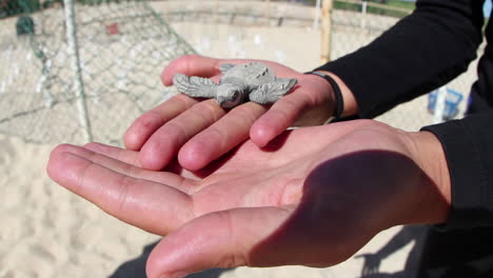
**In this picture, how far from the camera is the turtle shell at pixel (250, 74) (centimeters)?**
About 36.4 centimeters.

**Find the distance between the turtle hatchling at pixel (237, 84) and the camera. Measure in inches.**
About 13.4 inches.

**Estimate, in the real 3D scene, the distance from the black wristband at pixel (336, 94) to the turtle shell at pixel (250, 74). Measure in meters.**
About 0.061 meters.

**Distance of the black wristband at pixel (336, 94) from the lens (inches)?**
About 13.8 inches.

